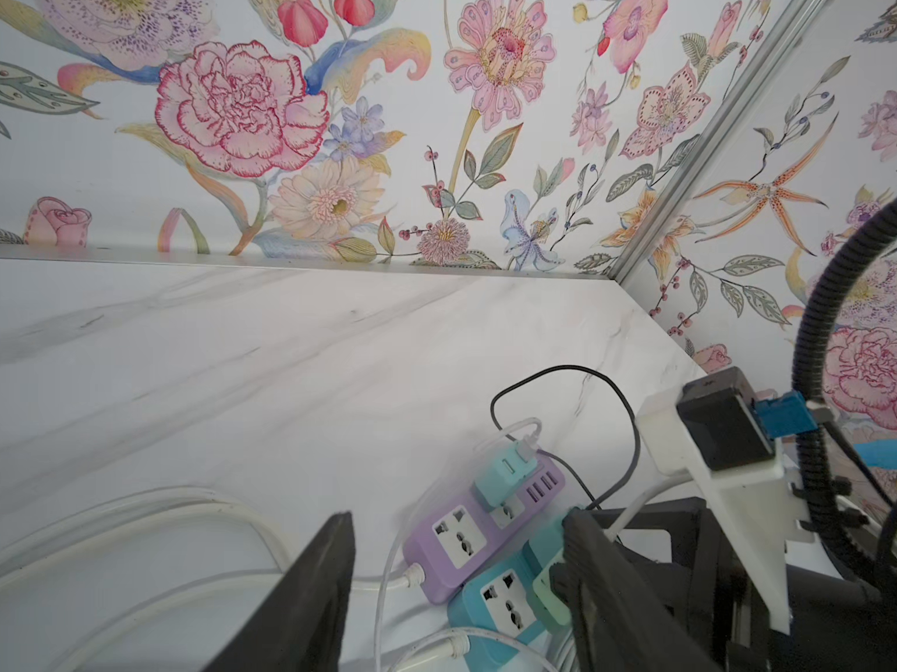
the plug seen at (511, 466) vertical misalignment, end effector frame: 15 cm down
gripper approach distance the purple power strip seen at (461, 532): 13 cm
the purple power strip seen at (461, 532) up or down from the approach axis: Down
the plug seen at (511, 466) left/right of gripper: Right
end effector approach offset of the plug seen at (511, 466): 16 cm
